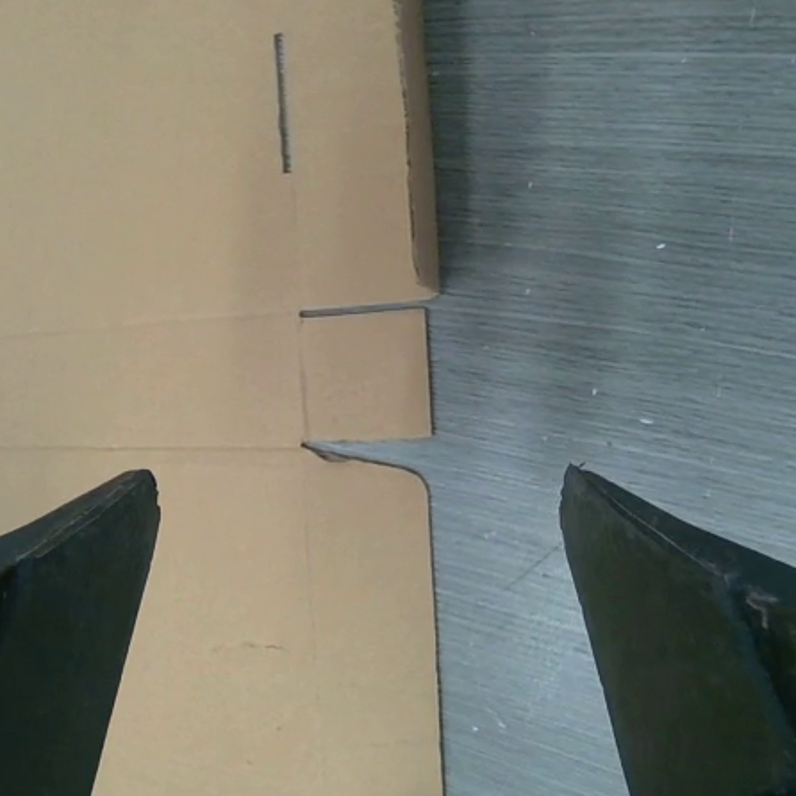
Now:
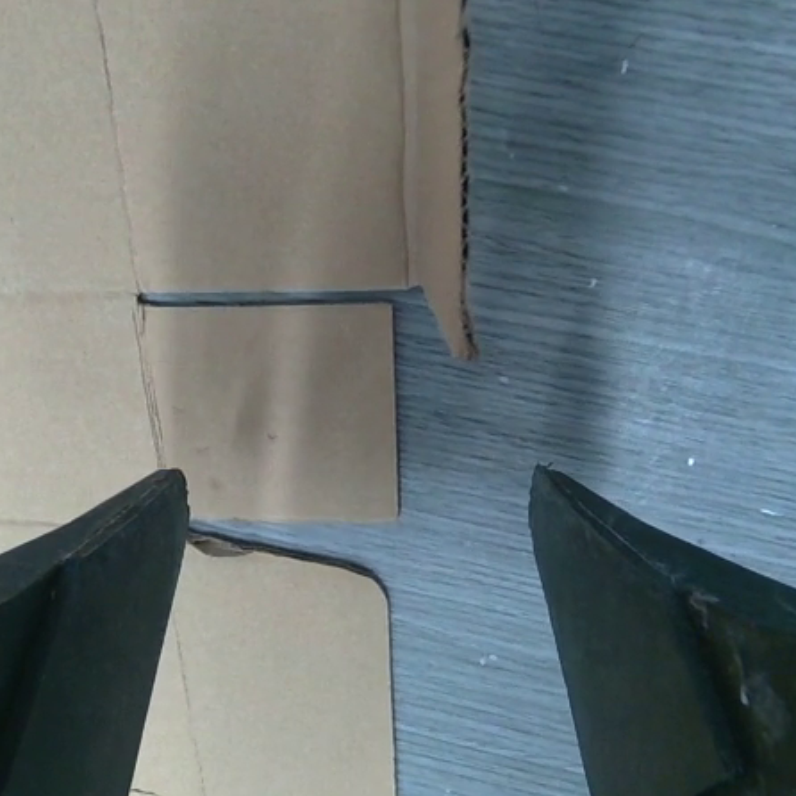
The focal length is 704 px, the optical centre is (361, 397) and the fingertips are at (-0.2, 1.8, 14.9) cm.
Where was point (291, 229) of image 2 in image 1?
[374, 272]
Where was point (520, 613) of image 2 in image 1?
[507, 499]
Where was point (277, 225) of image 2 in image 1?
[367, 271]
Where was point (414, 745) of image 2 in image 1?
[448, 605]
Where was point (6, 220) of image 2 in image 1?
[240, 278]
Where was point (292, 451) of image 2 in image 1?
[373, 396]
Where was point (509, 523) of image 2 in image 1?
[495, 437]
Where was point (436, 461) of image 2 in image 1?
[452, 399]
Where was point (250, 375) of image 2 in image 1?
[353, 353]
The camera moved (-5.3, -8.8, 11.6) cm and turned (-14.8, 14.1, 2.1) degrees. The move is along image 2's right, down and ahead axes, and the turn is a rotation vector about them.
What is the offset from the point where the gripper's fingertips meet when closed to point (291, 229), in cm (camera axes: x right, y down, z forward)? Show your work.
In image 1: (374, 272)
Lens distortion: small
Corrected for the turn = (374, 272) rotated by (14.8, -14.1, -2.1) degrees = (181, 66)
Disparity in y = 66 − 229 = -163 px
Pixels from centre = 66 − 397 = -331 px
Depth = (focal length × move down − pixels from centre × move ahead) / disparity = (704 × (-8.8) − (-331) × 11.6) / (-163) = (-6195.2 − (-3839.6)) / (-163) = -2355.6 / (-163) = 14.5 cm
Right of the camera = (x − centre x) × depth / focal length = (291 − 361) × 14.5 / 704 = -1.4 cm
Down from the camera = (y − centre y) × depth / focal length = (229 − 397) × 14.5 / 704 = -3.5 cm
Offset = (right, down, depth) − fingertips = (-1.4, -3.5, 14.5) − (-0.2, 1.8, 14.9) = (-1.2, -5.3, -0.4) cm
Is that point where the fingertips would close? no
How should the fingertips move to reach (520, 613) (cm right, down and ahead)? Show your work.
In image 1: (507, 499)
Lens distortion: small
Corrected for the turn = (507, 499) rotated by (14.8, -14.1, -2.1) degrees = (331, 313)
Disparity in y = 313 − 613 = -300 px
Pixels from centre = 313 − 397 = -84 px
Depth = (focal length × move down − pixels from centre × move ahead) / disparity = (704 × (-8.8) − (-84) × 11.6) / (-300) = (-6195.2 − (-974.4)) / (-300) = -5220.8 / (-300) = 17.4 cm
Right of the camera = (x − centre x) × depth / focal length = (520 − 361) × 17.4 / 704 = 3.9 cm
Down from the camera = (y − centre y) × depth / focal length = (613 − 397) × 17.4 / 704 = 5.3 cm
Offset = (right, down, depth) − fingertips = (3.9, 5.3, 17.4) − (-0.2, 1.8, 14.9) = (4.1, 3.5, 2.5) cm
Is that point where the fingertips would close? no
